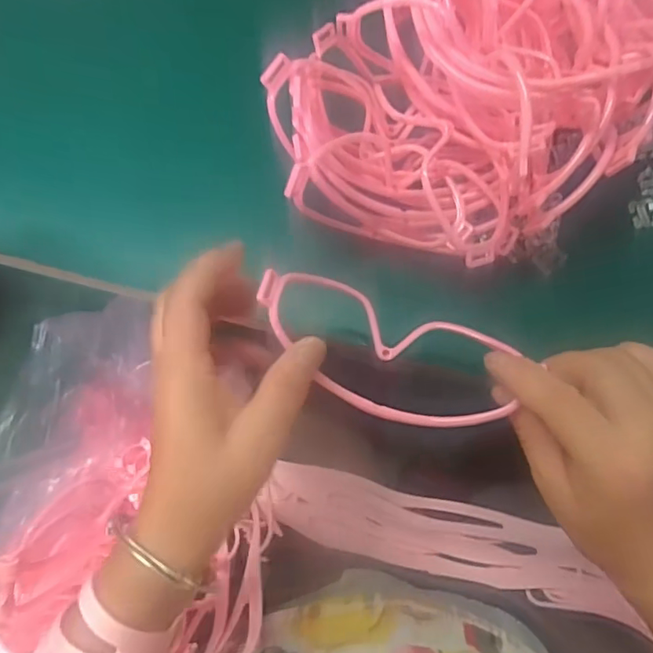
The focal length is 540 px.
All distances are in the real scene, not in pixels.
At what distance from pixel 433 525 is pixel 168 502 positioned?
0.288 meters

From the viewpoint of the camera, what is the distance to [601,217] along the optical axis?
35.4 centimetres

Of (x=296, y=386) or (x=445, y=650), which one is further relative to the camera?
(x=445, y=650)

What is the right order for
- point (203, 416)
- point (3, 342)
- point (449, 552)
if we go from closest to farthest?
point (203, 416) < point (449, 552) < point (3, 342)

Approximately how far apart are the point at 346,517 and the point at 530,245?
0.253 meters

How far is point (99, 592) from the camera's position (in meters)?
0.243

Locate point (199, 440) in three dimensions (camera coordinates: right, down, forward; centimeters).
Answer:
(-5.5, 4.9, 23.1)

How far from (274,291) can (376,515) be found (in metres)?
0.264

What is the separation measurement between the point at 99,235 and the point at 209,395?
633 millimetres

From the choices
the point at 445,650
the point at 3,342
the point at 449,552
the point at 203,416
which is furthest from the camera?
the point at 3,342

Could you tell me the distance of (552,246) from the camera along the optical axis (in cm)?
34.7

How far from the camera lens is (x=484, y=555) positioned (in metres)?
0.443

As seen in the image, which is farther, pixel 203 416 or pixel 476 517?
pixel 476 517

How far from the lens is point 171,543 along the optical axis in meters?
0.235

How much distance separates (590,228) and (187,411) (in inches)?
11.10

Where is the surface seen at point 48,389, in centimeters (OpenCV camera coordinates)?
(-38.5, 8.7, 74.0)

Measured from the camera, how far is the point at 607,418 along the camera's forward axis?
238 millimetres

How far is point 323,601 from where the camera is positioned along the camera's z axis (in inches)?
14.71

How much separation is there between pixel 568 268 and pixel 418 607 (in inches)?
9.78

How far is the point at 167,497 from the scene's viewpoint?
0.237m

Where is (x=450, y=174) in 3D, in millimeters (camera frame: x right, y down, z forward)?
(75, -91, 322)

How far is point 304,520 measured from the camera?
1.396 ft

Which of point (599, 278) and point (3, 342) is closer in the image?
point (599, 278)
